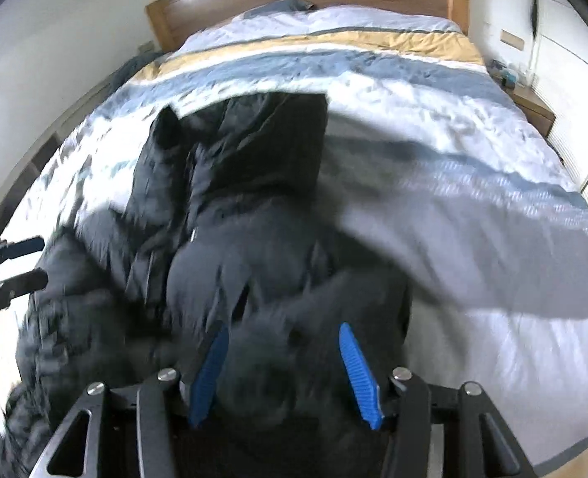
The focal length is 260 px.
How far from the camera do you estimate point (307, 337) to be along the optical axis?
144mm

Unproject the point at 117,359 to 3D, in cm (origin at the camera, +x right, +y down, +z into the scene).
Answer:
(-15.7, 10.4, 16.7)

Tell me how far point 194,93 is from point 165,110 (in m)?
0.393

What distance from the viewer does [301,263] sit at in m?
0.206

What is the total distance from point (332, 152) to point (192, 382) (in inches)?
14.14

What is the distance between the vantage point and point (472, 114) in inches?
16.62

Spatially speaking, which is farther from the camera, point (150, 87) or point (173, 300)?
point (150, 87)

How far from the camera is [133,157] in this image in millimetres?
483

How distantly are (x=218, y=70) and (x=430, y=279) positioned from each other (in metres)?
0.913

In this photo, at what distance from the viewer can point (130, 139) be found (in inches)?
21.75

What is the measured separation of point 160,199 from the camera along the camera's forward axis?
296 mm

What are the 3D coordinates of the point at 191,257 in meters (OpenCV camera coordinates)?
(-0.103, 0.018, 0.240)

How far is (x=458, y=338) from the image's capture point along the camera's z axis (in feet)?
0.634

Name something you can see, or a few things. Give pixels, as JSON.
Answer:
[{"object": "wooden bedside table", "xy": [532, 103]}]

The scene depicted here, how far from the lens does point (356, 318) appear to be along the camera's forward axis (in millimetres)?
151

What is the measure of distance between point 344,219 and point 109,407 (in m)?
0.279

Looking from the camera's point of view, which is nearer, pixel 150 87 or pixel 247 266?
pixel 247 266

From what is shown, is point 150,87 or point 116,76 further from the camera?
point 116,76
